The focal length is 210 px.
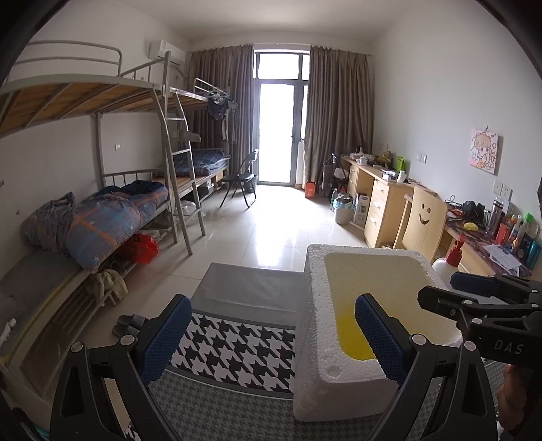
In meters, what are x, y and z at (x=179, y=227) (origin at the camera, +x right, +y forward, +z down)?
(-0.979, 2.056, -0.098)

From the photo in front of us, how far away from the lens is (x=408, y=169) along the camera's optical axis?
6.476ft

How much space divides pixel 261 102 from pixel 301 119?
0.759 metres

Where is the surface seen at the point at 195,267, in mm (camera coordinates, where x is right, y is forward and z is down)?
(-623, 1605, 249)

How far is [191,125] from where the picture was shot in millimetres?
3209

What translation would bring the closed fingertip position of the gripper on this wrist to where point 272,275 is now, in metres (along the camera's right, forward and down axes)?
(0.001, 0.319, 0.049)

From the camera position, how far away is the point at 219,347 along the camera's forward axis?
0.283 m

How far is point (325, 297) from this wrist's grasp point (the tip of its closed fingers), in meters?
0.069

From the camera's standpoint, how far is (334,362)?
0.395ft

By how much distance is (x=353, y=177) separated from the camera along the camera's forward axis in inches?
97.89

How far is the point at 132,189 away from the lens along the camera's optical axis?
4.780 feet

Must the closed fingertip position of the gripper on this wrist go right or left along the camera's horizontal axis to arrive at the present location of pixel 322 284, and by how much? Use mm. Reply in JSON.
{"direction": "right", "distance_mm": 48}

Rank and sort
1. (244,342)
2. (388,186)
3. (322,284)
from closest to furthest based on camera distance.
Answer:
(322,284) < (244,342) < (388,186)

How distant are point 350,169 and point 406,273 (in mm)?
2733

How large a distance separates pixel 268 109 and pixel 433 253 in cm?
337.6

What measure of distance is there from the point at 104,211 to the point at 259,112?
10.384 feet

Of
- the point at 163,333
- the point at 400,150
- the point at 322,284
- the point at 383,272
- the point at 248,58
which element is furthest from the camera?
the point at 248,58

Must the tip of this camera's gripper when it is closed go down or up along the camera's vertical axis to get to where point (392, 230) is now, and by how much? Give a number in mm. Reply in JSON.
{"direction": "up", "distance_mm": 95}

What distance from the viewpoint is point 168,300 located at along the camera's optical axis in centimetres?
125.8

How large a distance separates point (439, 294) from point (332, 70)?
381.6 centimetres

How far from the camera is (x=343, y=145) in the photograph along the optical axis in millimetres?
3189

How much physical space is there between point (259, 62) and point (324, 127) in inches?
66.16

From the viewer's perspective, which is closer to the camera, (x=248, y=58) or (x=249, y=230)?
(x=249, y=230)

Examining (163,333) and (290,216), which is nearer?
(163,333)

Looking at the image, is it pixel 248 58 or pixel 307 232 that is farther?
pixel 248 58

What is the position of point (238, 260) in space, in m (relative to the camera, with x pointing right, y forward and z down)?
(-0.286, 1.751, 0.197)

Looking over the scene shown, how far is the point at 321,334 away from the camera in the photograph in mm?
142
